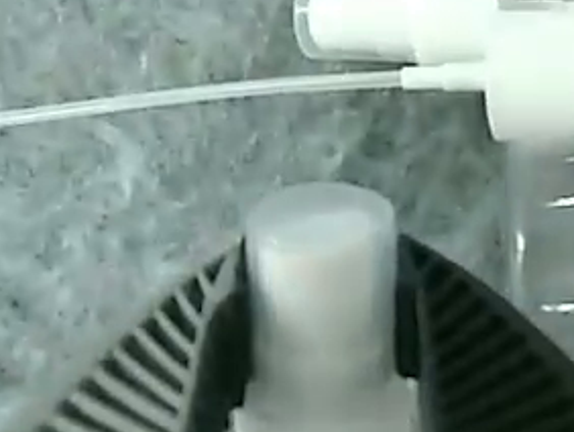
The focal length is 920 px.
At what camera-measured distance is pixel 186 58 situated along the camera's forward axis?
188 mm

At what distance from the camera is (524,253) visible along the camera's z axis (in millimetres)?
174

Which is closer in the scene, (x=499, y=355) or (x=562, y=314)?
(x=499, y=355)

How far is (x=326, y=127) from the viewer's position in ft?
0.597

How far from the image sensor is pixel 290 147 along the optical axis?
0.184m

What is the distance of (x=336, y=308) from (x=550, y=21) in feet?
0.209

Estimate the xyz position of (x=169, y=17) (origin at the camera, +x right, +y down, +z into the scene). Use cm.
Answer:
(-2.4, -4.1, 18.9)

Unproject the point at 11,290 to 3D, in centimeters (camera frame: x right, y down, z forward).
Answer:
(-5.6, 1.5, 19.6)

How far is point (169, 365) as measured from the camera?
0.354 feet

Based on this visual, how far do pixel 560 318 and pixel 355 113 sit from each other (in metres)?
0.056

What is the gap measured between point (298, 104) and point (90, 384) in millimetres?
91

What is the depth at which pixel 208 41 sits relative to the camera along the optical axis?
0.614 ft

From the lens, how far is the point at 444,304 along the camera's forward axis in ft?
0.391

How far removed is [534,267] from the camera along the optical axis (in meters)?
0.173

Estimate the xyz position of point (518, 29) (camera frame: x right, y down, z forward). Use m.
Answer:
(0.039, -0.031, 0.150)

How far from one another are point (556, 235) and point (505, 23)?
0.146 feet

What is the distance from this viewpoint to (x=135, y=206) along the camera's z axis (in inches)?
7.50

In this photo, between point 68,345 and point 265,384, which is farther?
point 68,345

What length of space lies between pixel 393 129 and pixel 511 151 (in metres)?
0.023
